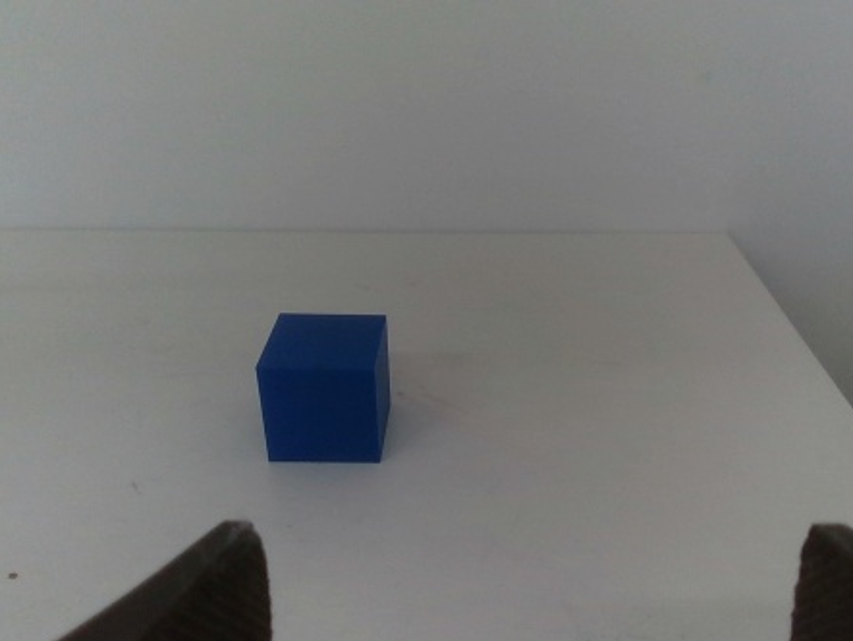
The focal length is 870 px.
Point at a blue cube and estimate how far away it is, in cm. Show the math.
Position in the image: (323, 389)
Endpoints: (323, 315), (323, 462)
Apparent size = 462 - 315 = 147 px
Real size ≈ 6.9 cm
Distance from the camera = focal length · real size / apparent size = 870 · 6.9 / 147 = 40.8 cm
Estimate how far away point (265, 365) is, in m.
0.38
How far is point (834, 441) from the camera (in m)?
0.43
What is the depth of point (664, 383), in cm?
47.7
